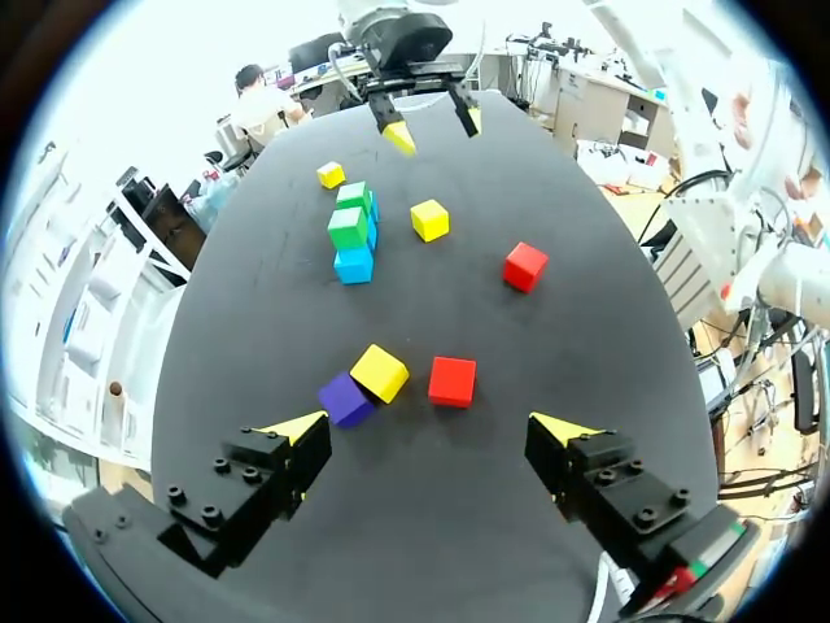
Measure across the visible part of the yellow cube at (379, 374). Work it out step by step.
True size ≈ 3.1 cm
Endpoints: (368, 390), (392, 356)
Apparent size = sqrt((392 - 368)^2 + (390 - 356)^2) = 42 px
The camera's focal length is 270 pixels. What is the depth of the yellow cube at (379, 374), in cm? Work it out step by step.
Distance from the camera = focal length * true size / apparent size = 270 * 3.1 / 42 = 19.9 cm
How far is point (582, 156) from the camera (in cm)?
141.3
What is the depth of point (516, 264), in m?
0.232
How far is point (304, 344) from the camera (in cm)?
24.7
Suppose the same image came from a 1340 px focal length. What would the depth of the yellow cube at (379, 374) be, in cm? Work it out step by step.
Distance from the camera = focal length * true size / apparent size = 1340 * 3.1 / 42 = 98.9 cm
